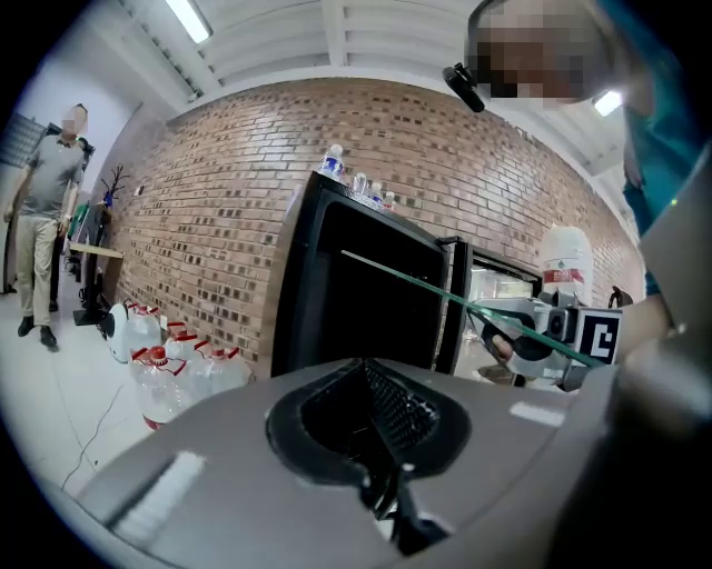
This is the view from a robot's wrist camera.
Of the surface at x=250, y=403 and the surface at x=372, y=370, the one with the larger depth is the surface at x=372, y=370.
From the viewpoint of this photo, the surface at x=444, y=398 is six centimetres away.
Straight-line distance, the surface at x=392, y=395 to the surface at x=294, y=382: five centimetres.
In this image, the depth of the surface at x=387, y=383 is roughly eight centimetres.
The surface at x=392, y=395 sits eight centimetres from the camera.
